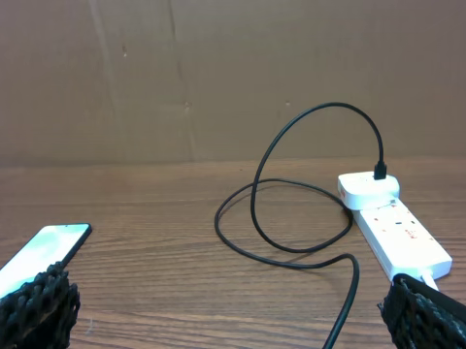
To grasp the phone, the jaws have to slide left.
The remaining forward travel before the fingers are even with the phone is 26 cm.
